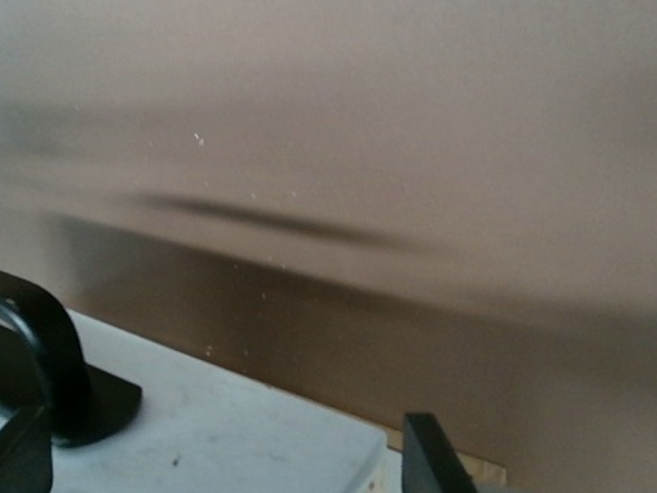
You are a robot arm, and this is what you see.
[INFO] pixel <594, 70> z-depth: 0.207 metres
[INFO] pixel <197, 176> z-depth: 0.316 metres
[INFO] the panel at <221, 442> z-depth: 0.158 metres
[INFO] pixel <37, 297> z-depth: 0.164 metres
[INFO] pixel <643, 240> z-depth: 0.221 metres
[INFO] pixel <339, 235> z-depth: 0.285 metres
